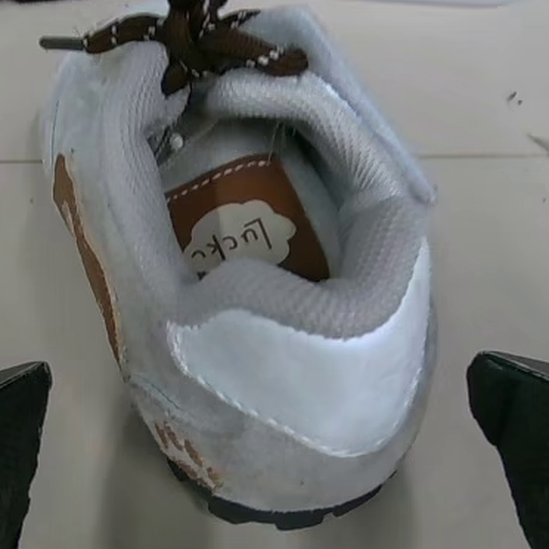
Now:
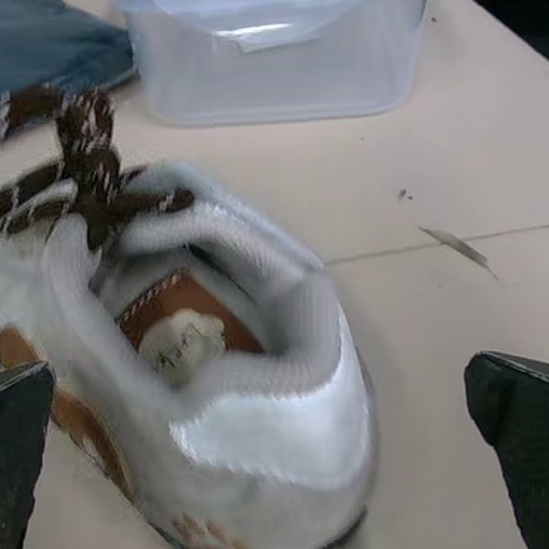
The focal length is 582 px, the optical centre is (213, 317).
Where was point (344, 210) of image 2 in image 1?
[444, 105]
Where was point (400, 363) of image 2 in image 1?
[493, 274]
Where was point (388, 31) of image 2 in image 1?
out of view
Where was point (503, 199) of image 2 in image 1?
out of view
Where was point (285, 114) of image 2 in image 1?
out of view
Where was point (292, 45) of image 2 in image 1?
out of view
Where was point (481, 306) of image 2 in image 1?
out of view
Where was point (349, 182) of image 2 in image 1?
[452, 76]
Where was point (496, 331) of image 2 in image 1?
out of view
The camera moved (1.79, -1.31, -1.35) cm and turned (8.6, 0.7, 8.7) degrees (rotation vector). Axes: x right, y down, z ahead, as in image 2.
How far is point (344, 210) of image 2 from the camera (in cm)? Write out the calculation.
In image 1: (444, 105)
Lens distortion: small
With the camera's turn undone = (444, 105) rotated by (-8.6, -0.7, -8.7) degrees = (399, 170)
Shift in x = 399 − 344 = 55 px
Pixels from centre = 399 − 213 = 186 px
Depth = (focal length × move right − pixels from centre × move ahead) / shift = (582 × 1.79 − 186 × (-1.35)) / 55 = (1041.78 − (-251.1)) / 55 = 1292.88 / 55 = 23.5 cm
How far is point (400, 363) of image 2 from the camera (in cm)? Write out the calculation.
In image 1: (493, 274)
Lens distortion: small
With the camera's turn undone = (493, 274) rotated by (-8.6, -0.7, -8.7) degrees = (480, 320)
Shift in x = 480 − 400 = 80 px
Pixels from centre = 480 − 213 = 267 px
Depth = (focal length × move right − pixels from centre × move ahead) / shift = (582 × 1.79 − 267 × (-1.35)) / 80 = (1041.78 − (-360.45)) / 80 = 1402.23 / 80 = 17.5 cm
